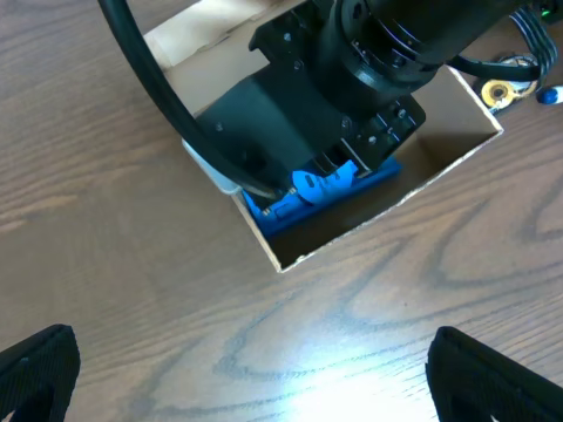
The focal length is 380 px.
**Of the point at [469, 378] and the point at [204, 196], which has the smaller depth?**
The point at [469, 378].

